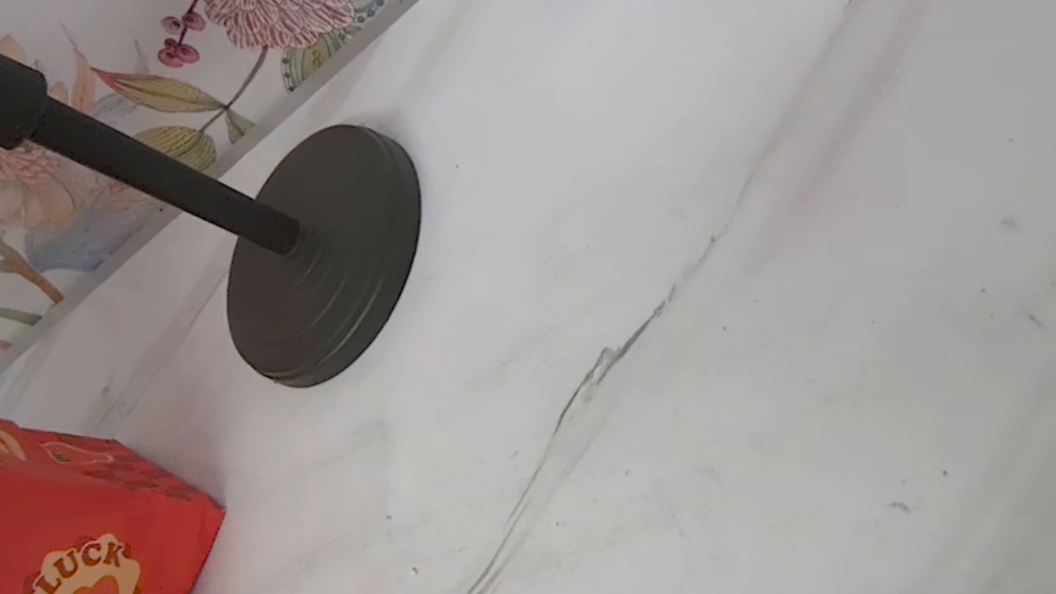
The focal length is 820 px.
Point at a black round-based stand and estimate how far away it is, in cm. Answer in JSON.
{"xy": [310, 301], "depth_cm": 34.7}
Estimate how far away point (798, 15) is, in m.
0.270
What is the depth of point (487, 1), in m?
0.368
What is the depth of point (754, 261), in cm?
25.2
